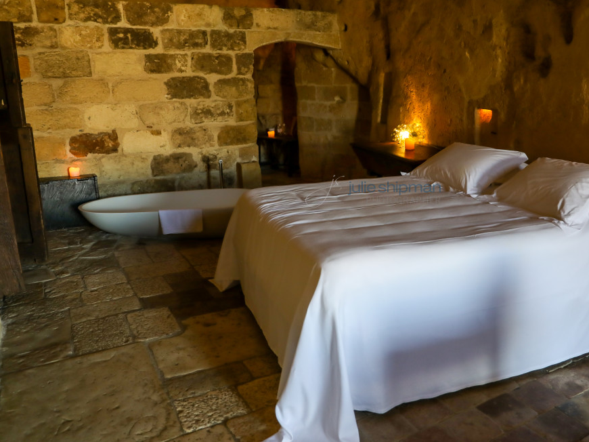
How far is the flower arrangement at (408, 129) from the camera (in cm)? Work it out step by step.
Edges: (391, 135), (423, 131)
Real span ≈ 29.5 cm
Apparent span = √((423 - 391)² + (135 - 131)²) = 32 px
Focal length ≈ 530 px
Depth = focal length × real span / apparent span = 530 × 29.5 / 32 = 488.6 cm
